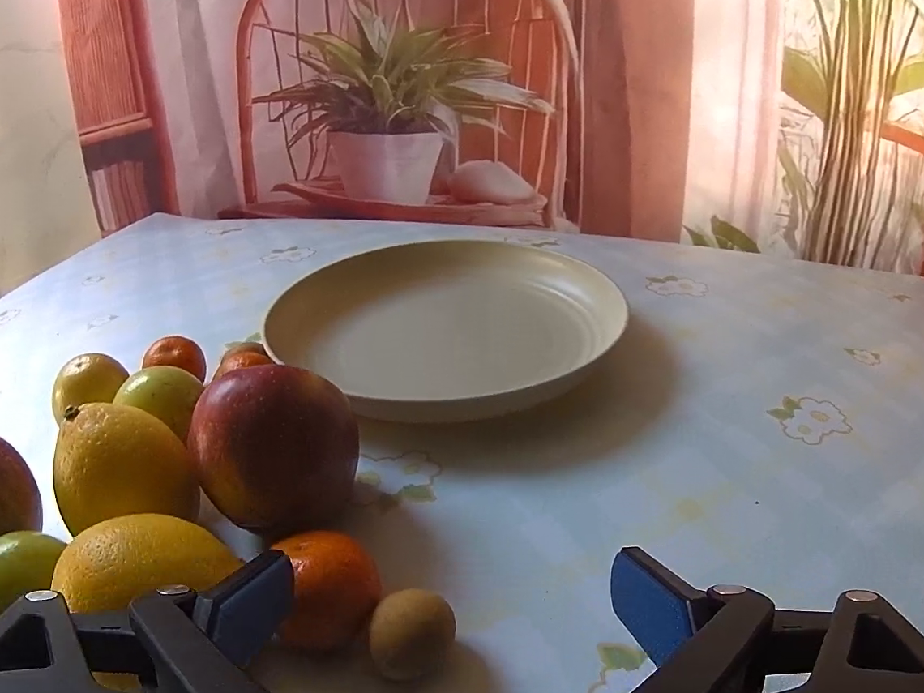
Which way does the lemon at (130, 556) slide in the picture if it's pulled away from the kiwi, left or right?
Left

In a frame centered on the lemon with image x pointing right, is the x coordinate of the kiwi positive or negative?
Positive

